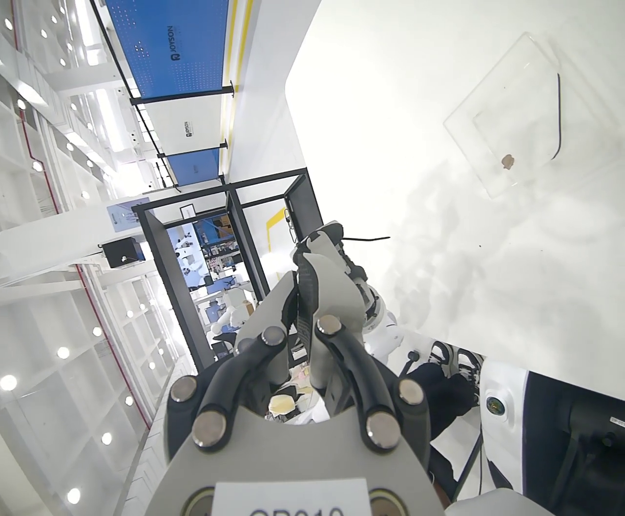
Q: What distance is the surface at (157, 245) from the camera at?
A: Approx. 0.76 metres.
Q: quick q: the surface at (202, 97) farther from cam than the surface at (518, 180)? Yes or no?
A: Yes.
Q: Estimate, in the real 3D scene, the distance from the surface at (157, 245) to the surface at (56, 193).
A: Approx. 4.02 metres.
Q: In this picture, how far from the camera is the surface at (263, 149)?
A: Approx. 2.73 metres.
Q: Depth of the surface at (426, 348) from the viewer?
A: Approx. 1.17 metres.
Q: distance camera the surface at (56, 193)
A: Approx. 3.16 metres.
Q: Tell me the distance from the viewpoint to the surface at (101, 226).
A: Approx. 3.00 metres.
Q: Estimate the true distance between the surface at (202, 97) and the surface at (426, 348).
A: Approx. 3.76 metres.
